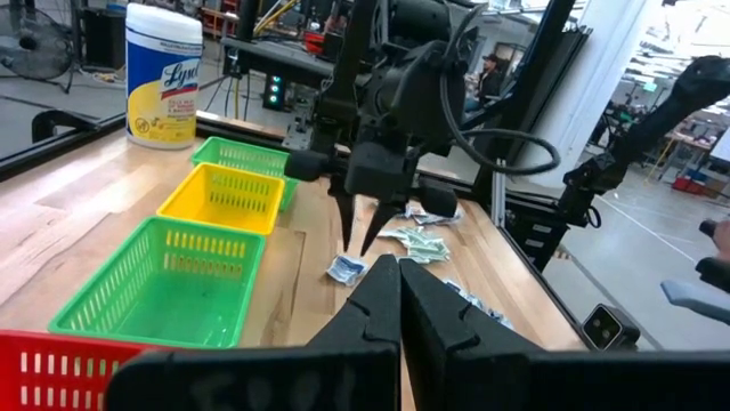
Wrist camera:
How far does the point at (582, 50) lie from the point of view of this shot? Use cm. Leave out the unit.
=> 355.4
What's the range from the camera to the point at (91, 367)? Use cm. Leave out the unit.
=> 24.7
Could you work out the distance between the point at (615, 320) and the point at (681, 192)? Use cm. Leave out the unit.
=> 543.2
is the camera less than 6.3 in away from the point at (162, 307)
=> No.
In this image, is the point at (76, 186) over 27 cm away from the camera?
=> Yes.
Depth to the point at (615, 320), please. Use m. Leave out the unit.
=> 0.457
